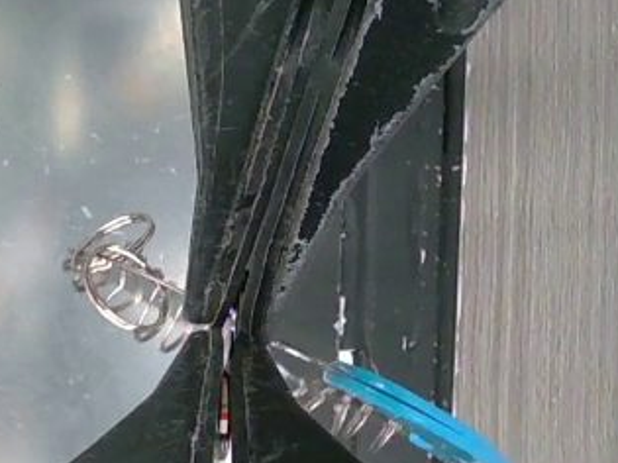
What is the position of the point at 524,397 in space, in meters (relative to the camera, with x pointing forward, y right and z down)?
(0.465, 0.127, 0.099)

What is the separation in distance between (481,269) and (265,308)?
35.0cm

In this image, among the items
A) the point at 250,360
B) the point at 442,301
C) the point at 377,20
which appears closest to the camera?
the point at 377,20

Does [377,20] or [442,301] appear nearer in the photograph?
[377,20]

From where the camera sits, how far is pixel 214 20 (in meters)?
0.103

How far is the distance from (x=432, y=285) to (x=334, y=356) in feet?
0.243

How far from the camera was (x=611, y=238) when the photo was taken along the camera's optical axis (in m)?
0.465

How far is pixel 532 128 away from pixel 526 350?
132mm

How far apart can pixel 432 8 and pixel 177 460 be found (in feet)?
0.209

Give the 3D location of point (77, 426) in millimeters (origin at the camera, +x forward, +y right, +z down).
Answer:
(493, -154, 130)

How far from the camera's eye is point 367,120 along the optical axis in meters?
0.113

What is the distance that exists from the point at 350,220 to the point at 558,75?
15.0 centimetres

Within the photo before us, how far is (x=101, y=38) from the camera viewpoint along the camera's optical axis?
509 millimetres

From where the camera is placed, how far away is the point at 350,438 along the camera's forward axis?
47.3 centimetres

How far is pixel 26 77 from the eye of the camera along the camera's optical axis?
20.19 inches

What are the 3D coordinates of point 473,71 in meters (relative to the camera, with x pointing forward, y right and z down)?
(0.481, 0.099, -0.097)

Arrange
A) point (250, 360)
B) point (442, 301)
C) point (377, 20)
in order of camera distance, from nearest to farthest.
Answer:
point (377, 20), point (250, 360), point (442, 301)

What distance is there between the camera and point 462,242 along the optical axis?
47.5 centimetres

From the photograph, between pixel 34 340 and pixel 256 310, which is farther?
pixel 34 340

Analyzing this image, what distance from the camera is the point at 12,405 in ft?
1.638

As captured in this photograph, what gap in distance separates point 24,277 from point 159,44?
0.180 m

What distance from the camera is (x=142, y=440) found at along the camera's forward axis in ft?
0.289

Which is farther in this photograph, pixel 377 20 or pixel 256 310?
pixel 256 310
